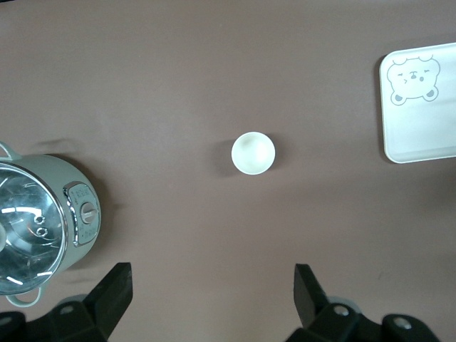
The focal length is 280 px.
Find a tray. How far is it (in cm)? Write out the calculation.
Location: (417, 76)
Opposite edges: (417, 48), (417, 160)
Apparent span = 160 - 48 = 112 px
Physical span ~ 22.1 cm
Distance = focal length * physical span / apparent span = 280 * 22.1 / 112 = 55.2 cm
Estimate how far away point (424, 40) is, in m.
0.539
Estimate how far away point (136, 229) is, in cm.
60.9
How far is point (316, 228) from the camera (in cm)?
59.4
